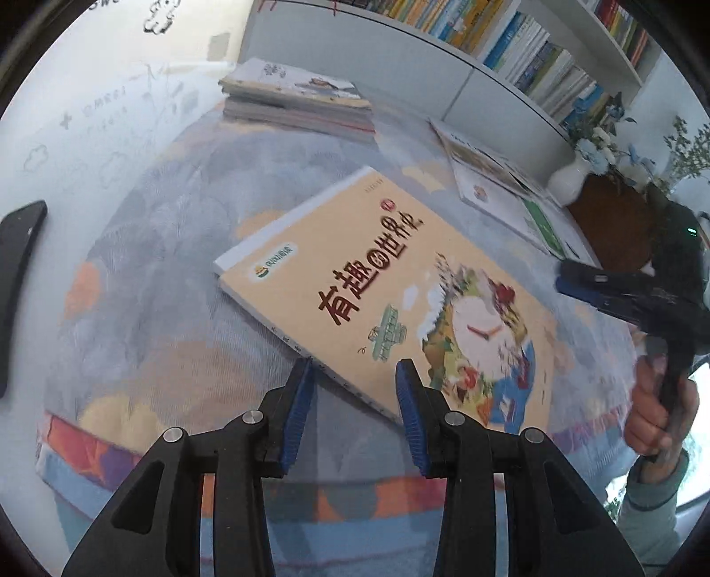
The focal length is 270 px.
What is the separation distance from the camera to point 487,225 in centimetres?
26.5

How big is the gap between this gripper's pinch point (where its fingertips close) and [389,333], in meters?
0.03

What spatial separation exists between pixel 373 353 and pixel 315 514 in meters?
0.08

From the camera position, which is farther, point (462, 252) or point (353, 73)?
point (353, 73)

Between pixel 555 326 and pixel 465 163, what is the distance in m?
0.26

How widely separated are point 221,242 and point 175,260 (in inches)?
1.11

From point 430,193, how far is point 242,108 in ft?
0.69

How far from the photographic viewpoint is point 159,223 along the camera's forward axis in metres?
0.13

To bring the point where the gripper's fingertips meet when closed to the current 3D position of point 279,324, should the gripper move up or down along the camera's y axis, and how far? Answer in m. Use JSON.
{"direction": "up", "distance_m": 0.021}

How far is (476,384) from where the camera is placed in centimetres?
14.5

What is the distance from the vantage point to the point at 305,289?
13.6 centimetres

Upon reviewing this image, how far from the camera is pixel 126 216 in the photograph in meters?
0.12

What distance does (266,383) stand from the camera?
10.9 cm

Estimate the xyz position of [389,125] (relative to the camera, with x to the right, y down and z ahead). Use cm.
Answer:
(5.3, -24.2, 33.2)

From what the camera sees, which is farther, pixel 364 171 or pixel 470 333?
pixel 364 171

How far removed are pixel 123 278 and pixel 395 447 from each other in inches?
6.31

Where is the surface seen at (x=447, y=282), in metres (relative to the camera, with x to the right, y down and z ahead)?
(0.065, -0.009, 0.179)

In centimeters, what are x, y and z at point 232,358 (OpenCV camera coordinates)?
(-5.2, 2.8, 10.9)

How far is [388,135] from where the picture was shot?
0.30 meters

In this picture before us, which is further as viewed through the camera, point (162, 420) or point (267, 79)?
point (267, 79)

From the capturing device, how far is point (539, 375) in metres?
0.17

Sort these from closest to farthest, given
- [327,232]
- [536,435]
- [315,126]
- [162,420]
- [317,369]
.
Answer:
[536,435] → [162,420] → [317,369] → [327,232] → [315,126]

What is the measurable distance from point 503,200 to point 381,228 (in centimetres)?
25.3

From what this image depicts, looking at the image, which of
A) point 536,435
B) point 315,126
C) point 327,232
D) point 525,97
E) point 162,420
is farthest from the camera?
point 525,97

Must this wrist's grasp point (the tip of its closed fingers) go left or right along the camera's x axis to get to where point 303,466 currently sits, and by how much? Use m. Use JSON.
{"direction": "left", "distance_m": 0.020}

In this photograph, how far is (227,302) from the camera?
0.396 feet

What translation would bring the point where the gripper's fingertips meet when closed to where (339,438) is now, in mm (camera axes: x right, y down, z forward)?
(-5, 28, -23)
